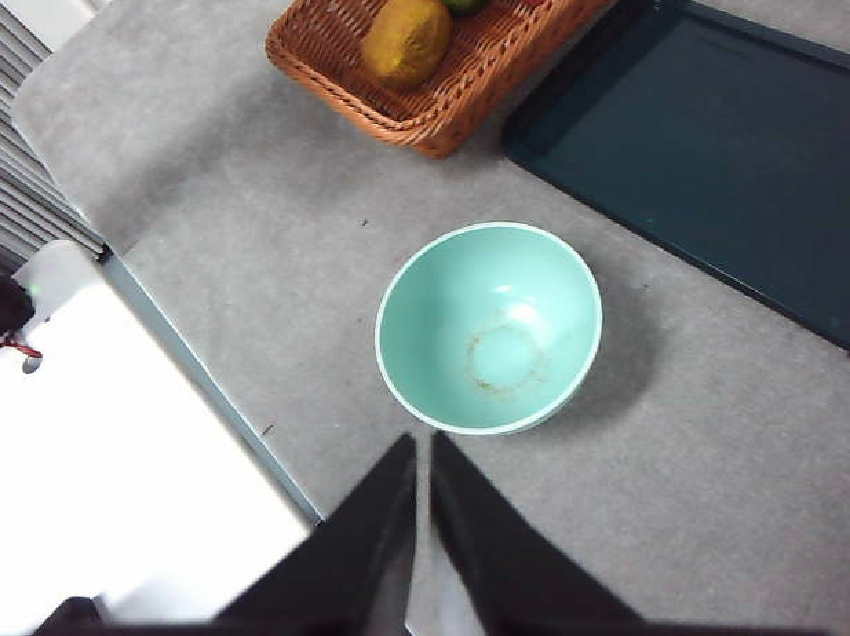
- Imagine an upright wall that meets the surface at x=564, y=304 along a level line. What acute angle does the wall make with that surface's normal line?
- approx. 59°
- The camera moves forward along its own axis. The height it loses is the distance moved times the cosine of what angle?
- approx. 31°
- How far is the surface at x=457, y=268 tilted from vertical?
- approx. 16°
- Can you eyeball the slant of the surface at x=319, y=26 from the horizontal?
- approx. 74°
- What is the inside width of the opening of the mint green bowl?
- approx. 113 millimeters
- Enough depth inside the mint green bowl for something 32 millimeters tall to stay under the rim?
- yes
